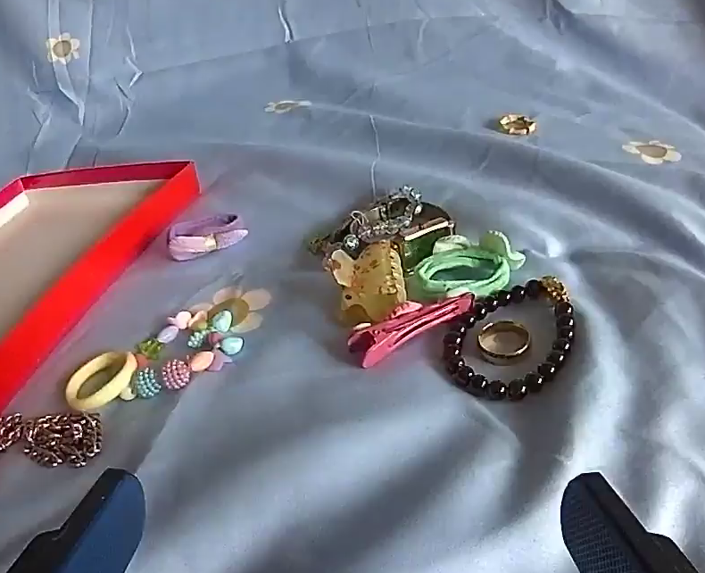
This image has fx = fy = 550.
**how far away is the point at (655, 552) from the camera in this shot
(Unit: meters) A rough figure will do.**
0.07 m

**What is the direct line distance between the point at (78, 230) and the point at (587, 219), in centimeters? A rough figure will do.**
36 cm

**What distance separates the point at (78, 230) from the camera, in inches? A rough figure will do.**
15 in

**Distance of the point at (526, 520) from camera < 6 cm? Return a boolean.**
false

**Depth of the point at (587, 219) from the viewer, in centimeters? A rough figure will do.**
29 cm

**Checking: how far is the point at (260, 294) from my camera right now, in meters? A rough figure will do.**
0.29 m

